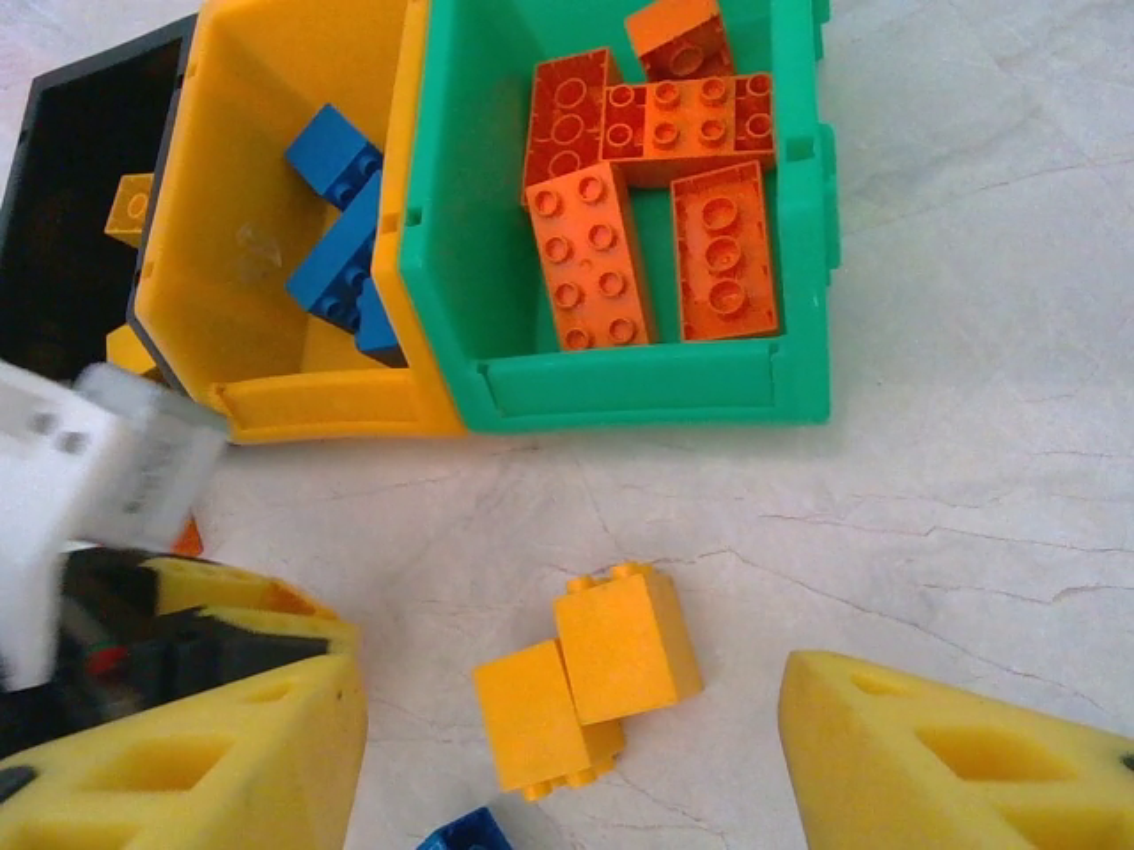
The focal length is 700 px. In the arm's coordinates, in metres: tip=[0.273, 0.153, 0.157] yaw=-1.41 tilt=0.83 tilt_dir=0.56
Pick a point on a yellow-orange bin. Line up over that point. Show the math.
Yellow-orange bin: pixel (238, 220)
Where the gripper would land: (749, 656)
Error right in the picture ≈ -0.187 m
Error up in the picture ≈ 0.177 m
Picture right, in the arm's axes = (cos(yaw), sin(yaw)) = (cos(-1.41), sin(-1.41)) = (0.160, -0.987)
Picture up, in the arm's axes = (-sin(yaw), cos(yaw)) = (0.987, 0.160)
Move = error right * picture right + error up * picture up = -0.187 * (0.160, -0.987) + 0.177 * (0.987, 0.160) = (0.145, 0.213) m
New position = tip + move = (0.273, 0.153) + (0.145, 0.213) = (0.418, 0.366) m
Length of the move = sqrt(0.145^2 + 0.213^2) = 0.258 m
Already lined up (within 0.02 m)? 0.258 >= 0.02, so no
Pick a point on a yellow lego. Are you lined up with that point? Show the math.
Yellow lego: pixel (624, 636)
Where the gripper would land: (749, 656)
Error right in the picture ≈ -0.031 m
Error up in the picture ≈ 0.006 m
Picture right, in the arm's axes = (cos(yaw), sin(yaw)) = (cos(-1.41), sin(-1.41)) = (0.160, -0.987)
Picture up, in the arm's axes = (-sin(yaw), cos(yaw)) = (0.987, 0.160)
Move = error right * picture right + error up * picture up = -0.031 * (0.160, -0.987) + 0.006 * (0.987, 0.160) = (0.001, 0.032) m
New position = tip + move = (0.273, 0.153) + (0.001, 0.032) = (0.274, 0.185) m
Length of the move = sqrt(0.001^2 + 0.032^2) = 0.032 m
Lined up (within 0.02 m)? 0.032 >= 0.02, so no
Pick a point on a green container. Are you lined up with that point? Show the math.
Green container: pixel (470, 264)
Where the gripper would land: (749, 656)
Error right in the picture ≈ -0.071 m
Error up in the picture ≈ 0.125 m
Picture right, in the arm's axes = (cos(yaw), sin(yaw)) = (cos(-1.41), sin(-1.41)) = (0.160, -0.987)
Picture up, in the arm's axes = (-sin(yaw), cos(yaw)) = (0.987, 0.160)
Move = error right * picture right + error up * picture up = -0.071 * (0.160, -0.987) + 0.125 * (0.987, 0.160) = (0.112, 0.090) m
New position = tip + move = (0.273, 0.153) + (0.112, 0.090) = (0.385, 0.243) m
Length of the move = sqrt(0.112^2 + 0.090^2) = 0.144 m
Lined up (within 0.02 m)? 0.144 >= 0.02, so no
